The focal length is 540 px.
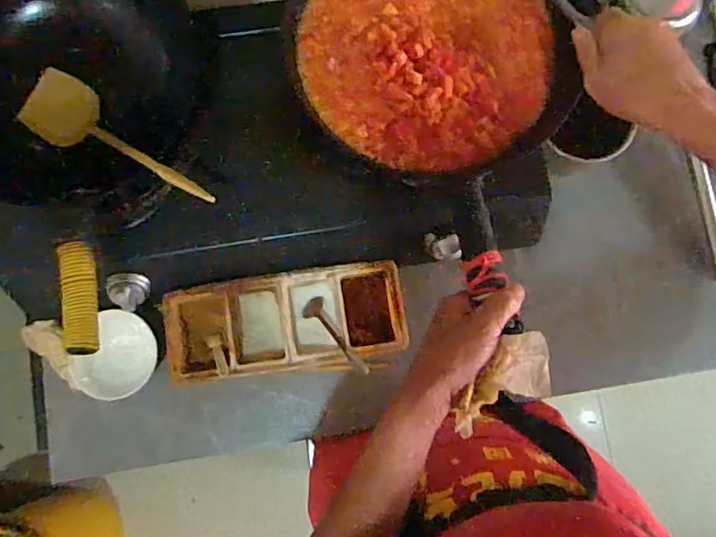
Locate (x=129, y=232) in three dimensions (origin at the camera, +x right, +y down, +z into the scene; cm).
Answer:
(-28.7, -4.5, 67.9)

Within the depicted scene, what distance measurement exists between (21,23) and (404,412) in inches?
23.23

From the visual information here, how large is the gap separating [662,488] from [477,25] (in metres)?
0.687

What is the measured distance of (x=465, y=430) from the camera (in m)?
0.484

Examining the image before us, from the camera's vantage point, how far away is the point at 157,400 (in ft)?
2.443

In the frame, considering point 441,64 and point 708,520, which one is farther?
point 708,520

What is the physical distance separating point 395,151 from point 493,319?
0.760 feet

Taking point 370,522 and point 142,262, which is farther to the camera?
point 142,262

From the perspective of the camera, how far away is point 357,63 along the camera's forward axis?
60.0cm

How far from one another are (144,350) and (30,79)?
35.5 centimetres

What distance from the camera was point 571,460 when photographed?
512mm

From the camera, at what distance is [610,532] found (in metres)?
0.398

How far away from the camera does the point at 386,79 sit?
59.5 centimetres

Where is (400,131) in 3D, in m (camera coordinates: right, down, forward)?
(0.047, -0.151, 0.596)

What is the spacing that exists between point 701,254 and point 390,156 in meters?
0.529

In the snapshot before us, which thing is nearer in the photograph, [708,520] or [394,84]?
[394,84]

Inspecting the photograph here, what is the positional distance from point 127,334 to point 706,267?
834 mm

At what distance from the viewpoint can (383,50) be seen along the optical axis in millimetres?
597

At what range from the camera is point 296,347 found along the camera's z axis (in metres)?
0.702

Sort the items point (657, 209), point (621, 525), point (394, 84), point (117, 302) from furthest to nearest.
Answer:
point (657, 209), point (117, 302), point (394, 84), point (621, 525)

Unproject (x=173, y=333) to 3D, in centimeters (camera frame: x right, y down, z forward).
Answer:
(-23.5, 8.3, 68.8)

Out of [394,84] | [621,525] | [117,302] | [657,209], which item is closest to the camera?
[621,525]

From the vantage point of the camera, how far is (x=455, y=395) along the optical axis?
0.458 m
